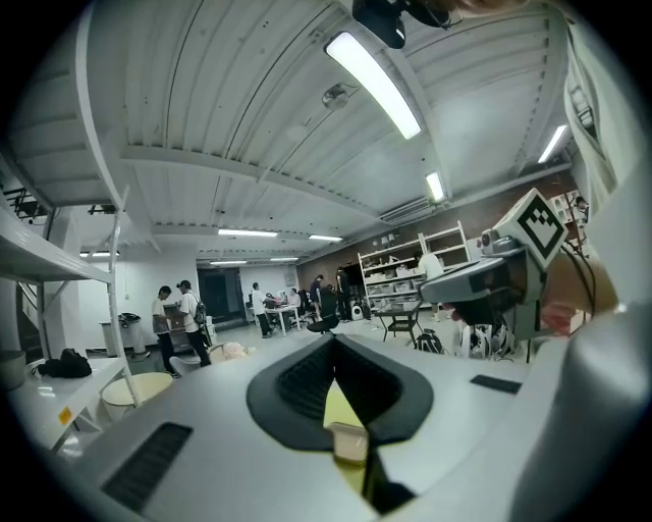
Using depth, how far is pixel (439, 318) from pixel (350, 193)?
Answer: Approximately 3.22 meters.
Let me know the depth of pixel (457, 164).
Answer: Approximately 2.11 meters.
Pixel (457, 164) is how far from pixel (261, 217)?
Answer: Approximately 4.18 meters.
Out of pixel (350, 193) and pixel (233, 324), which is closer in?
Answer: Pixel (350, 193).
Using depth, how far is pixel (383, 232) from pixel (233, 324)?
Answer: Approximately 6.09 meters.
